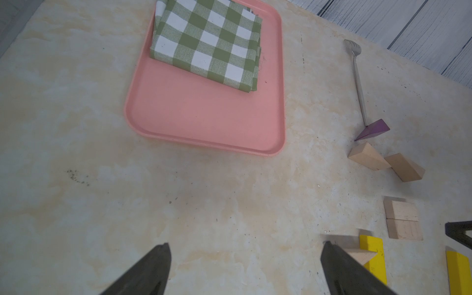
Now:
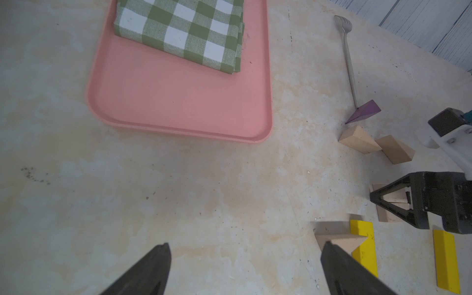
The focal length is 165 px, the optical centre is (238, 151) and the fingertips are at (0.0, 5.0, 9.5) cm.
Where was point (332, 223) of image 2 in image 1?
[342, 237]
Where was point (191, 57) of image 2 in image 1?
[213, 77]
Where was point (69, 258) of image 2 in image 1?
[101, 254]
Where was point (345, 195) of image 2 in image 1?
[354, 210]
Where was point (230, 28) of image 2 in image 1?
[249, 52]
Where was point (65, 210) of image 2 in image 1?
[99, 210]
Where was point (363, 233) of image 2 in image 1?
[372, 248]
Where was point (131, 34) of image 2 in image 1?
[163, 57]
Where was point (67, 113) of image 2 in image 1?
[106, 124]
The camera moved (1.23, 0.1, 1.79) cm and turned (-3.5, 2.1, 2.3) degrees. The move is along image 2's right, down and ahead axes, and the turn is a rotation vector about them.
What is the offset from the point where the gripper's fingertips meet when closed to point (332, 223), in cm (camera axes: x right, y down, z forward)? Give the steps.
In image 1: (342, 237)
Lens distortion: small
Corrected for the turn = (342, 237) rotated by (3.5, -2.1, -2.3) degrees = (334, 219)
Shift in y = 219 − 223 = -4 px, too small to triangulate
Depth ≈ 24.3 cm
Right of the camera ≈ 13.8 cm
Down from the camera ≈ 9.9 cm
Offset = (right, down, depth) − fingertips = (13.8, 9.9, 24.3) − (0.0, 5.0, 9.5) = (13.8, 4.9, 14.8) cm
Between the fingers? no
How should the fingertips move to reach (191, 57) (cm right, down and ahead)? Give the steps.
In image 1: (213, 77)
Lens distortion: small
Corrected for the turn = (213, 77) rotated by (3.5, -2.1, -2.3) degrees = (203, 65)
Shift in x = 203 − 191 = 12 px
Pixels from centre = 203 − 238 = -35 px
Depth = (focal length × move right − pixels from centre × move ahead) ÷ shift = (165 × 1.23 − (-35) × 1.79) ÷ 12 = (202.95 − (-62.65)) ÷ 12 = 265.6 ÷ 12 = 22.1 cm
Right of the camera ≈ -6.4 cm
Down from the camera ≈ -11.8 cm
Offset = (right, down, depth) − fingertips = (-6.4, -11.8, 22.1) − (0.0, 5.0, 9.5) = (-6.4, -16.8, 12.6) cm
Between the fingers? no
